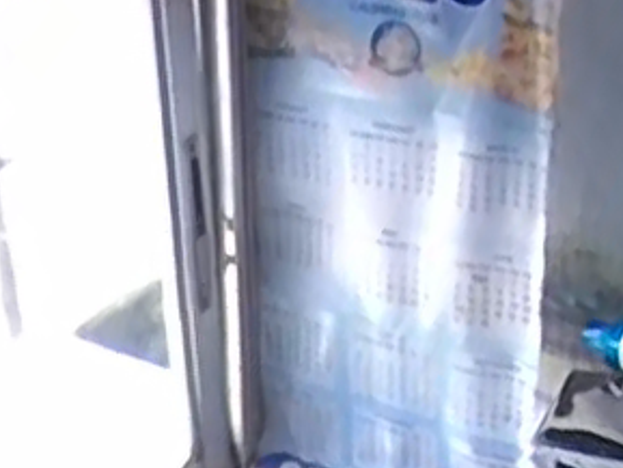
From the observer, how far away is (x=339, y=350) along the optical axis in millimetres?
1312

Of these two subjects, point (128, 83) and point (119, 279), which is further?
point (119, 279)

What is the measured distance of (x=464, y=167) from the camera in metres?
1.135

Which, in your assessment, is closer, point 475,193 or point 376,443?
point 475,193

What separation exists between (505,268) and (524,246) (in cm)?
3.3

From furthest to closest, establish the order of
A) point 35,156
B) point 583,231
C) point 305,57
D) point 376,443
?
point 35,156, point 376,443, point 305,57, point 583,231

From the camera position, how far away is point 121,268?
1642 millimetres

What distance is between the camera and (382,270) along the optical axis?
1.242 meters

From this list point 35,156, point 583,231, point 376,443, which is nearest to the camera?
point 583,231

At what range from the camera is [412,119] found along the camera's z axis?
116.1 cm

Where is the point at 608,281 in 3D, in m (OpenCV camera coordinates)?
(0.241, 0.038, 1.069)

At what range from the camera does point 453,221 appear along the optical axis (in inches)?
46.09

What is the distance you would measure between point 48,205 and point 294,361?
1.416 feet

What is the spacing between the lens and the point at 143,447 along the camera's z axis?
1540 millimetres

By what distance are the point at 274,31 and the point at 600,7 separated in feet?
1.022

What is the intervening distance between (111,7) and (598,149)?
562mm

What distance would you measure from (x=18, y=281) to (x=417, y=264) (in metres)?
0.681

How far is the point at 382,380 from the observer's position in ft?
4.265

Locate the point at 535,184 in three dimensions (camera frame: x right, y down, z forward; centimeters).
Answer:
(18.7, -4.1, 110.0)

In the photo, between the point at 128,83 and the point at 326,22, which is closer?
the point at 326,22

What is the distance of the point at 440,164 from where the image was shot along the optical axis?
3.776 ft

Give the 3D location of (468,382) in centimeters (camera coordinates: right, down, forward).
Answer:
(14.8, 14.0, 124.7)

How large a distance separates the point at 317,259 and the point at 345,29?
0.240 m
